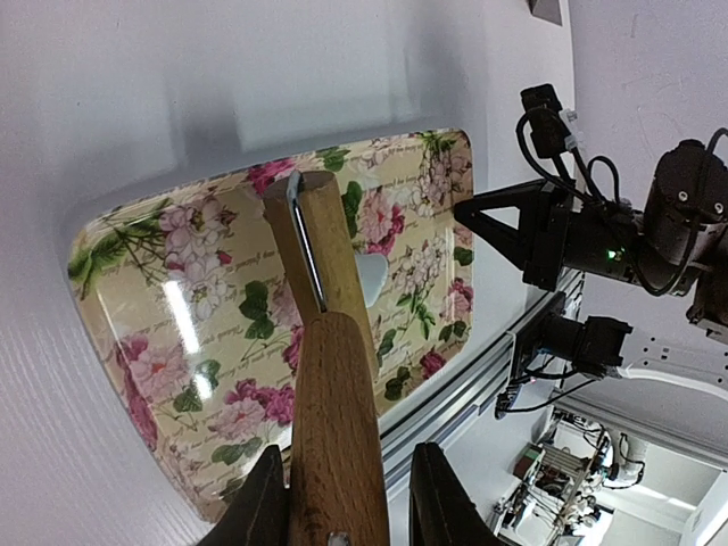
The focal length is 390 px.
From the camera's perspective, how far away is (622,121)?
51.3cm

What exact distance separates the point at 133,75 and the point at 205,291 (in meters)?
0.113

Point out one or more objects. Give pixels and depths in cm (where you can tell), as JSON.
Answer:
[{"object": "pin", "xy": [330, 387], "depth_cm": 10.6}, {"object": "dough", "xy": [373, 271]}]

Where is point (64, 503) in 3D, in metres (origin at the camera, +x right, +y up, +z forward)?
(-0.167, -0.136, 0.150)

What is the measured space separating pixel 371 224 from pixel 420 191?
0.187ft

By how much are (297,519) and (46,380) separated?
0.498 ft

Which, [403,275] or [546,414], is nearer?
[403,275]

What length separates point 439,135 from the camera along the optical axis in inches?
11.69

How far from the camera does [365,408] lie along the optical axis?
102 mm

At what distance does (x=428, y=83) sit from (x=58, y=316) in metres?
0.292

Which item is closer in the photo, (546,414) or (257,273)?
(257,273)

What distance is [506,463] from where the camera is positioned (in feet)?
2.171

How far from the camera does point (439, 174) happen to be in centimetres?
30.7

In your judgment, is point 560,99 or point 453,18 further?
point 560,99

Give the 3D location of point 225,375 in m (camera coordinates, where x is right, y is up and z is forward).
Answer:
(-0.073, -0.062, 0.206)

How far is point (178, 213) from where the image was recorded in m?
0.172

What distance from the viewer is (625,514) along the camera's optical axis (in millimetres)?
3330

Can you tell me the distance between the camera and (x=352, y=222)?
0.251 m
